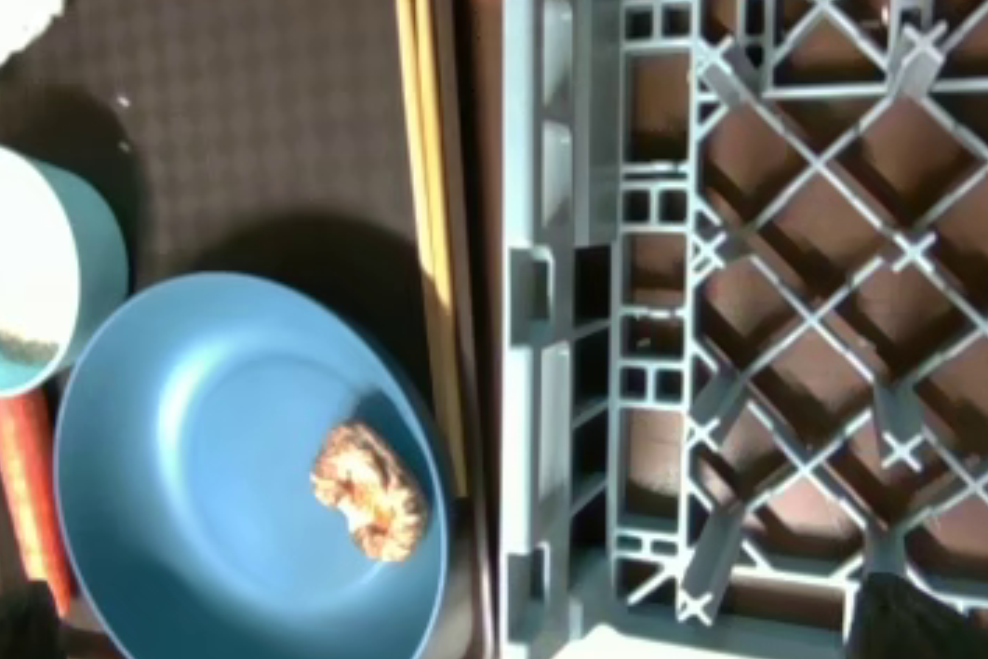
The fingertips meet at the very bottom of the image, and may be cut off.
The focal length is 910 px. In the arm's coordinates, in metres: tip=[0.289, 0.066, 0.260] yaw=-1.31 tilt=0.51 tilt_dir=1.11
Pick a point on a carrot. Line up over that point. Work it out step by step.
Carrot: pixel (15, 411)
Spot straight below the gripper: (741, 350)
Error right in the picture ~ -0.352 m
Error up in the picture ~ -0.050 m
Picture right, in the arm's axes = (cos(yaw), sin(yaw)) = (cos(-1.31), sin(-1.31)) = (0.258, -0.966)
Picture up, in the arm's axes = (-sin(yaw), cos(yaw)) = (0.966, 0.258)
Move = error right * picture right + error up * picture up = -0.352 * (0.258, -0.966) + (-0.050) * (0.966, 0.258) = (-0.139, 0.327) m
Goal = tip + move = (0.289, 0.066) + (-0.139, 0.327) = (0.150, 0.393) m
Distance to move = sqrt((-0.139)**2 + 0.327**2) = 0.355 m
Lined up before the move (within 0.02 m)? 0.355 >= 0.02, so no
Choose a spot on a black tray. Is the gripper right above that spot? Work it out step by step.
Black tray: pixel (202, 87)
Spot straight below the gripper: (741, 350)
Error right in the picture ~ -0.246 m
Error up in the picture ~ 0.109 m
Picture right, in the arm's axes = (cos(yaw), sin(yaw)) = (cos(-1.31), sin(-1.31)) = (0.258, -0.966)
Picture up, in the arm's axes = (-sin(yaw), cos(yaw)) = (0.966, 0.258)
Move = error right * picture right + error up * picture up = -0.246 * (0.258, -0.966) + 0.109 * (0.966, 0.258) = (0.042, 0.266) m
Goal = tip + move = (0.289, 0.066) + (0.042, 0.266) = (0.331, 0.332) m
Distance to move = sqrt(0.042**2 + 0.266**2) = 0.269 m
Lined up (within 0.02 m)? 0.269 >= 0.02, so no
